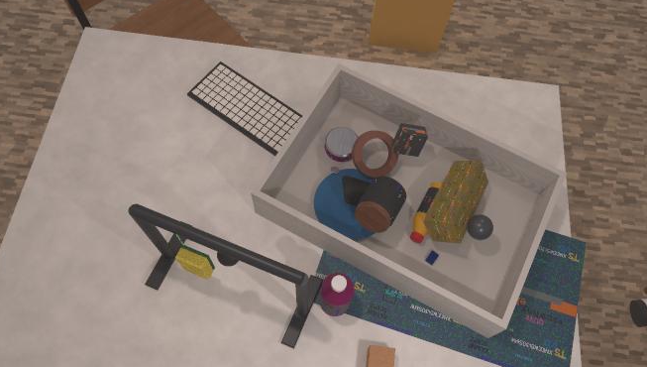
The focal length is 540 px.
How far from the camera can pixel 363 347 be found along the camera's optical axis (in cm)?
117.5

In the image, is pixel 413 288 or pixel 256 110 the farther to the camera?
pixel 256 110

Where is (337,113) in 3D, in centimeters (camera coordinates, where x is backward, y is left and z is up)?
(-141.2, -3.6, 18.2)

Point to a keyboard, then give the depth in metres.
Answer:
[246,107], 1.394 metres

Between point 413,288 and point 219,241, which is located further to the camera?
point 413,288

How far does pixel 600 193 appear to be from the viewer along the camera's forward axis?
89.99 inches

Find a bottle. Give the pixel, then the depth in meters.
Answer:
[336, 294], 1.078 meters

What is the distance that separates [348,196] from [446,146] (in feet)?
1.08

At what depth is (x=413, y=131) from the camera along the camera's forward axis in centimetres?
124.3

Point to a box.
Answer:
(456,201)

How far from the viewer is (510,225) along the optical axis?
1.30m

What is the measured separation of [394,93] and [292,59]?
335mm

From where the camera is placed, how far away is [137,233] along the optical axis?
1.27m

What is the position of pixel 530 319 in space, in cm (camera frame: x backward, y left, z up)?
(-120.9, -46.7, -30.7)

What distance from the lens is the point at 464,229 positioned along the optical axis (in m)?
1.19

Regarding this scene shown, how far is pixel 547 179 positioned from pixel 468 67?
138.9 centimetres

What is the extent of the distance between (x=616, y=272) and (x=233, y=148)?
5.471 ft

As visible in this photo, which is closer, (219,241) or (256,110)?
(219,241)

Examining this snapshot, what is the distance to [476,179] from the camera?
122.9 centimetres

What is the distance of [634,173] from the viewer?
2333 millimetres

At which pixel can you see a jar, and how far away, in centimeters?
[380, 204], 114.7 centimeters
